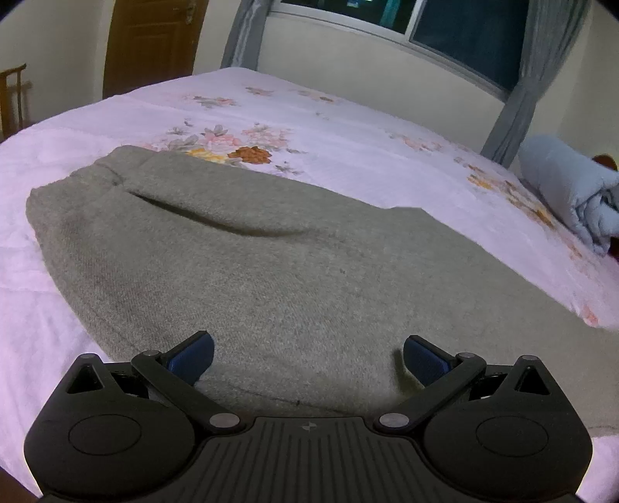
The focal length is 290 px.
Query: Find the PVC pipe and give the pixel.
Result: I'd need a view that shows the PVC pipe, and this one doesn't.
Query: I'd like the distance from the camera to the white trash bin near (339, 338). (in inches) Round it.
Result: The camera can't see the white trash bin from here.
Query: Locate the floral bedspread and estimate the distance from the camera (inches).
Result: (348, 147), 19 inches
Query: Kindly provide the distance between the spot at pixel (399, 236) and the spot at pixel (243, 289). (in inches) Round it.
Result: Approx. 6 inches
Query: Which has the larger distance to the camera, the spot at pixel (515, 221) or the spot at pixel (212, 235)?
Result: The spot at pixel (515, 221)
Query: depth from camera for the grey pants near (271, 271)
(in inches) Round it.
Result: Approx. 8 inches
